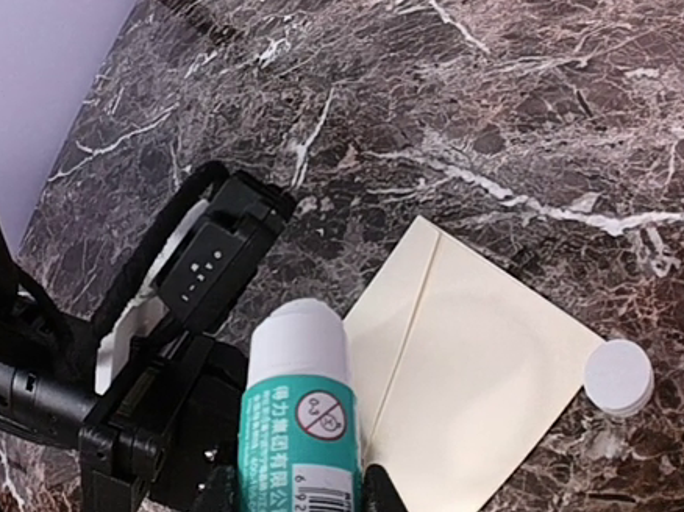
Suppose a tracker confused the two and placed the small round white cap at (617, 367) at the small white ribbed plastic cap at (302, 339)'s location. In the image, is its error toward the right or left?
left

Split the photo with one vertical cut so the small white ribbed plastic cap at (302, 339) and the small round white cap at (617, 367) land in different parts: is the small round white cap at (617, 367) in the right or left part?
right

